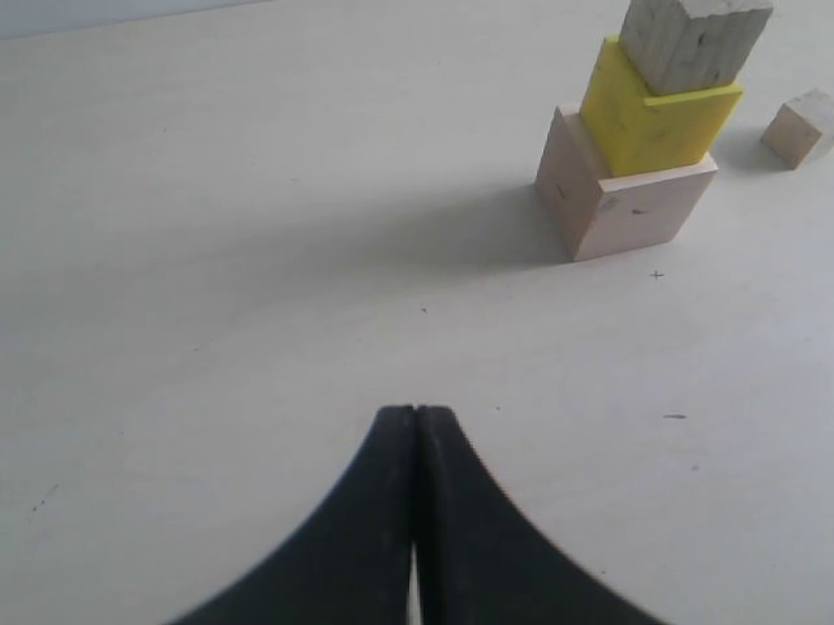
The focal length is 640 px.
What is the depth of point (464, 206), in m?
0.489
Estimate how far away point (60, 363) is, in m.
0.413
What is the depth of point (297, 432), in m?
0.391
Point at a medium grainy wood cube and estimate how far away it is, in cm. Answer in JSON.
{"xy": [800, 133], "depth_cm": 50.0}
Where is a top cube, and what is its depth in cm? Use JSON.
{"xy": [684, 46], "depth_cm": 33.1}
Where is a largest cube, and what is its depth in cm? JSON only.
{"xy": [606, 215], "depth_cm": 42.0}
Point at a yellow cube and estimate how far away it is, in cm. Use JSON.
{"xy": [644, 133], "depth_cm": 37.2}
